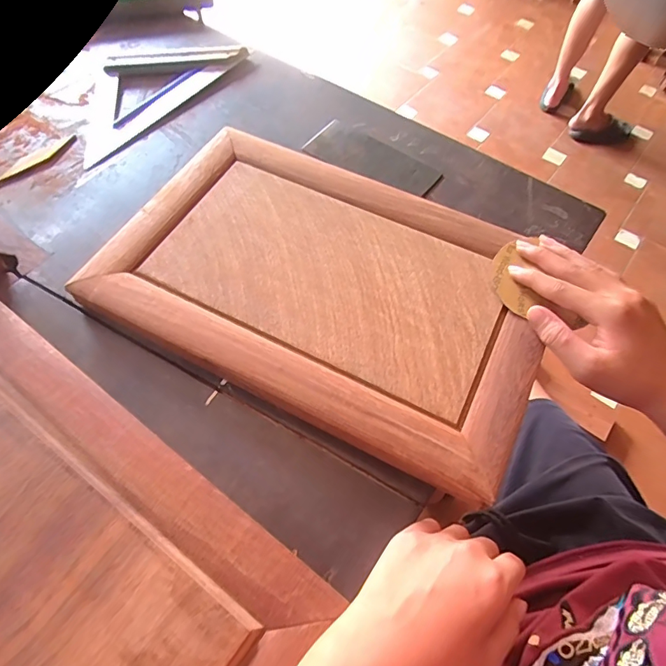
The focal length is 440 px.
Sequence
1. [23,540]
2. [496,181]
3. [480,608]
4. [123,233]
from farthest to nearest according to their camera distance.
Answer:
[496,181] → [123,233] → [23,540] → [480,608]

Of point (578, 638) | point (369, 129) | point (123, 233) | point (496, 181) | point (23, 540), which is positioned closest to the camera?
point (23, 540)

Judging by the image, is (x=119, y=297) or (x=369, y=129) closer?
(x=119, y=297)

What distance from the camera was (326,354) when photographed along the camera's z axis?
343mm

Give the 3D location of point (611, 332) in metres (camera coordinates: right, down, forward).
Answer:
(0.202, -0.001, 0.320)

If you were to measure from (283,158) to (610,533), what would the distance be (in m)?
0.508

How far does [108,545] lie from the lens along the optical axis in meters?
0.272

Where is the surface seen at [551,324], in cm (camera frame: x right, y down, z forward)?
(16.8, -0.7, 33.9)

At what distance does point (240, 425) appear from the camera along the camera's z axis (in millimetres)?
341

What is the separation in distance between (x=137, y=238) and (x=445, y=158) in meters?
0.331

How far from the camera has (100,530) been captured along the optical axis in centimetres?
27.7

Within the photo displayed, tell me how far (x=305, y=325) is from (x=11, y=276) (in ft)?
0.946

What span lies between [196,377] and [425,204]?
0.854ft

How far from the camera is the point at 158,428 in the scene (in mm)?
341

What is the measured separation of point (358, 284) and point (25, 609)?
1.009ft

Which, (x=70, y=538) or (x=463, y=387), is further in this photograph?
(x=463, y=387)

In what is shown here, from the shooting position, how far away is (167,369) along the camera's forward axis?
36.6 cm

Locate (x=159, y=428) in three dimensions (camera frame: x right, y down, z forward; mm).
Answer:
(-134, 74, 341)

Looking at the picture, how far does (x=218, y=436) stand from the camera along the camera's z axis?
0.338 metres

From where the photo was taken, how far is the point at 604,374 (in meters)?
0.323

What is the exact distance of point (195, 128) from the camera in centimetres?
51.7

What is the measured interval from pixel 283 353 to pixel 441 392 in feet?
0.404

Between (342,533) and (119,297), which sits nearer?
(342,533)
